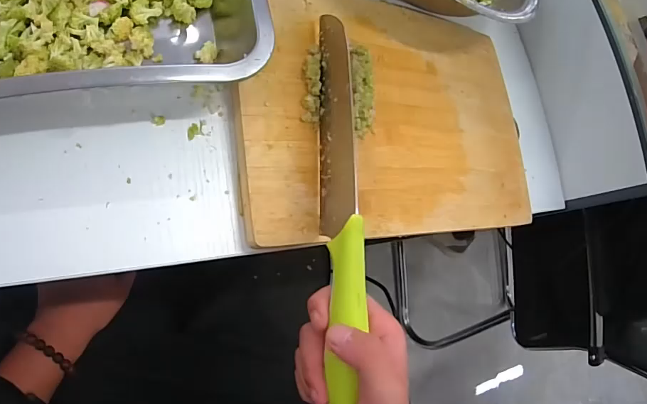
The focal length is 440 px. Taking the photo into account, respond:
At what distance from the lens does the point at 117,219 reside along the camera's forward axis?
0.257 meters

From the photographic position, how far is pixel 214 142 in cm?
30.1

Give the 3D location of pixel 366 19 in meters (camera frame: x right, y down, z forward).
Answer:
(0.042, -0.166, 0.372)

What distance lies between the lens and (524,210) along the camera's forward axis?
0.432 m

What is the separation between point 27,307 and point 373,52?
396 millimetres

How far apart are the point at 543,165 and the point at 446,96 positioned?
0.230 metres

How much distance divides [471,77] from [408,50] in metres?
0.084

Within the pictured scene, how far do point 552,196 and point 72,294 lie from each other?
574 mm

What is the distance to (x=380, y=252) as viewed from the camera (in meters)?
1.248

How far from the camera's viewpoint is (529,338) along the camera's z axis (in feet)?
3.052

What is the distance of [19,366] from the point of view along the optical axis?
0.918ft

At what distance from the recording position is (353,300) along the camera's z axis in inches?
10.13

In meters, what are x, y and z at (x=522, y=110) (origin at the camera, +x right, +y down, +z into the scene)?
(0.276, -0.129, 0.551)

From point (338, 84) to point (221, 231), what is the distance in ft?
0.433

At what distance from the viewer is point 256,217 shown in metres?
0.287

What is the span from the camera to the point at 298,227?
0.300 meters

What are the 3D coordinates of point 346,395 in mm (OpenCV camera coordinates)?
(16, 114, 243)
